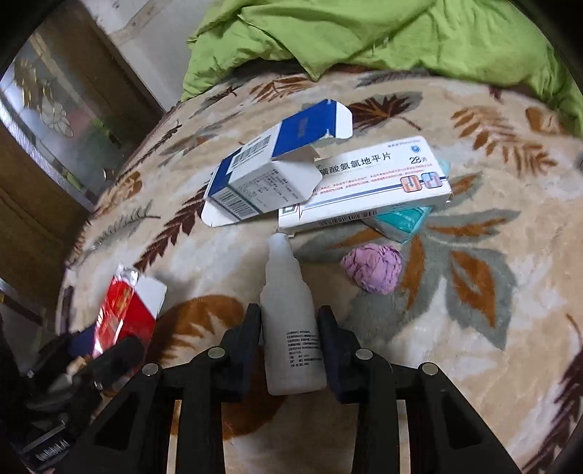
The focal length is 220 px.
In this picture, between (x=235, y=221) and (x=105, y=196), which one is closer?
(x=235, y=221)

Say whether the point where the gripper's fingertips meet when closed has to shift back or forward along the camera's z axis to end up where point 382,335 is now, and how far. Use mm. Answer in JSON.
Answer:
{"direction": "back", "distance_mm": 22}

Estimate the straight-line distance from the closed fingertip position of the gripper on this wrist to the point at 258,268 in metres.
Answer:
0.042

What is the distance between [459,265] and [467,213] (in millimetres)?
43

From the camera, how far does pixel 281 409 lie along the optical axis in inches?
4.00

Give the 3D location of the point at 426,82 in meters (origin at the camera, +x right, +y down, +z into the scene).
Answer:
(0.208, -0.254, 0.214)

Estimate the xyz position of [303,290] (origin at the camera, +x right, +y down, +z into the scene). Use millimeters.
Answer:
(8, 21, 120)

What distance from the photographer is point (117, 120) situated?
0.613 metres

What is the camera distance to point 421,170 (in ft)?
0.362

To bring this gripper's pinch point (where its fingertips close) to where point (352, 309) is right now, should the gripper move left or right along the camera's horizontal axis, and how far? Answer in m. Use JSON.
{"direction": "right", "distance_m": 0.036}

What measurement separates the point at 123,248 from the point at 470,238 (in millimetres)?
356

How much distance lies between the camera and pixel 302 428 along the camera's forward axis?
0.092 metres

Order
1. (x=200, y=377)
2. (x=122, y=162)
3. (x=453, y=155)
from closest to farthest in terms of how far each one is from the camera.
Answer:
1. (x=200, y=377)
2. (x=453, y=155)
3. (x=122, y=162)

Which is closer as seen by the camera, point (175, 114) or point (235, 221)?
point (235, 221)

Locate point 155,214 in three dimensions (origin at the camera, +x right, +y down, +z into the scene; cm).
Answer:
(-16.3, -4.6, 23.9)

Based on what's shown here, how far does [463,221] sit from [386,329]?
0.092m

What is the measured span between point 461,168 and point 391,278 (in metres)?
0.126

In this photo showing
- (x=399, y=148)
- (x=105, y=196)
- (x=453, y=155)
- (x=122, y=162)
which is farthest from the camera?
(x=122, y=162)

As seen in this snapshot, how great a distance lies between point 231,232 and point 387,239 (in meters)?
0.120

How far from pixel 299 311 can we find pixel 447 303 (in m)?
0.086

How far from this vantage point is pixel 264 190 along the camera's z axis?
0.426ft

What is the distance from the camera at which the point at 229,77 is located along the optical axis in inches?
17.08

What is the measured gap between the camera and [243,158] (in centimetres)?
13.1

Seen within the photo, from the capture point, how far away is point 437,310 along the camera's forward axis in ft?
0.334

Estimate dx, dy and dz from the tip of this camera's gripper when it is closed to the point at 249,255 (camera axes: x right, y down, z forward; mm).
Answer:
(-29, -34, 34)

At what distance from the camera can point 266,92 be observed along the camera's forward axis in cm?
31.8

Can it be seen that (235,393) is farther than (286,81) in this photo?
No
